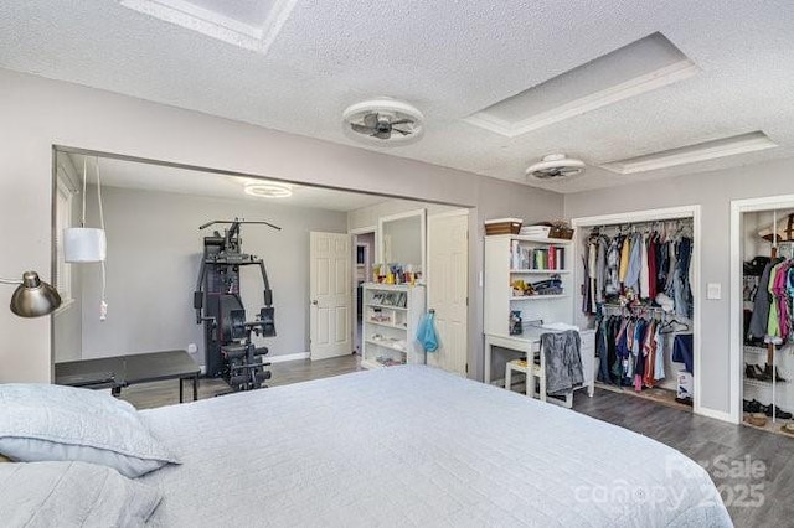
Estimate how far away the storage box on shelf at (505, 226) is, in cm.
382.8
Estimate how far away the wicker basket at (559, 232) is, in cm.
430.5
